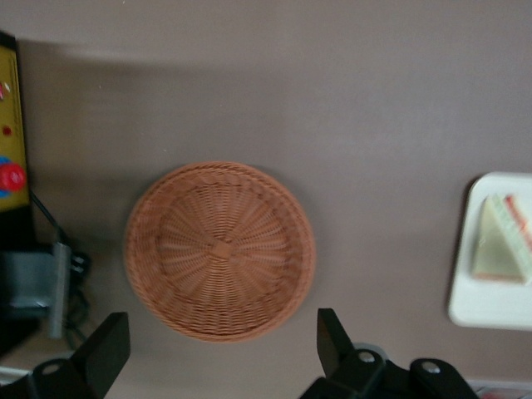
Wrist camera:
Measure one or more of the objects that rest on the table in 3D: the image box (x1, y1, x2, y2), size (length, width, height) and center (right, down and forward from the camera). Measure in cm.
brown wicker basket: [125, 162, 315, 342], [28.4, 28.3, 5.4], [-7.2, 8.4, 52.1] cm

